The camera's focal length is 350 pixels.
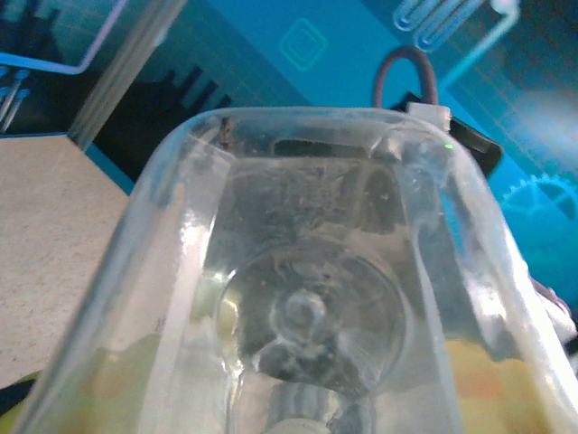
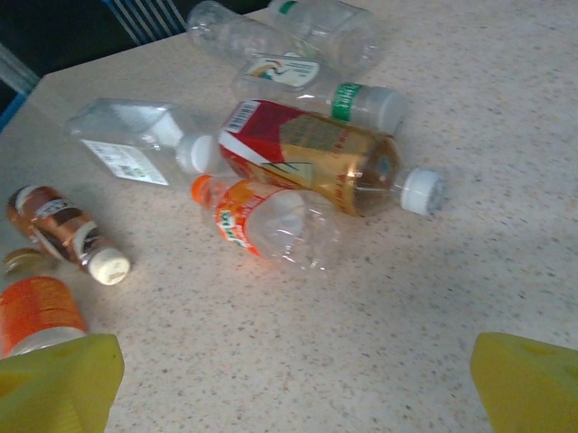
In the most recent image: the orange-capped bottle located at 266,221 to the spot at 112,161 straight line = 223 millimetres
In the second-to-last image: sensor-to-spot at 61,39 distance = 586 millimetres
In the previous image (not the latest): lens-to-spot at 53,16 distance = 544 millimetres
